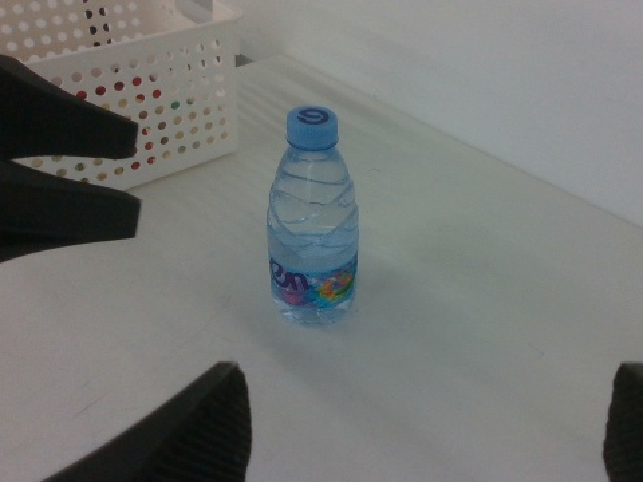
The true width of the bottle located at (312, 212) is 6.1 cm.
